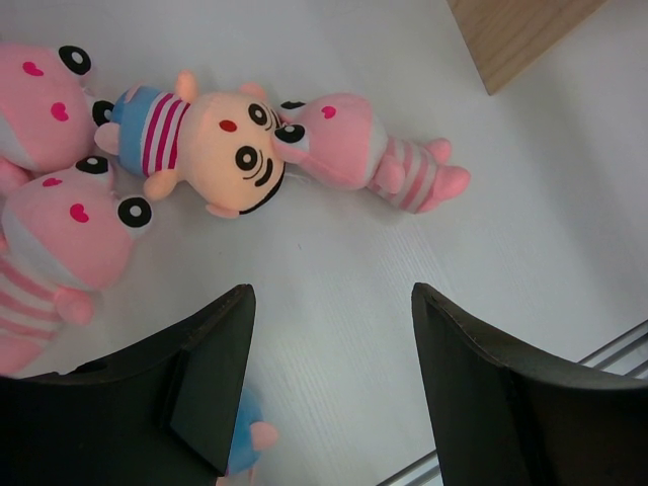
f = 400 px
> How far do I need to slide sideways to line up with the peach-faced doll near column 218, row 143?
left by 101 millimetres
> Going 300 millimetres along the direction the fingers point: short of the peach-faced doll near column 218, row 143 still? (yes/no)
no
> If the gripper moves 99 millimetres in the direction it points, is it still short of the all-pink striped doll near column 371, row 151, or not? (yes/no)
yes
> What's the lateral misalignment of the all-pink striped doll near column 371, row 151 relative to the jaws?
right by 36 millimetres
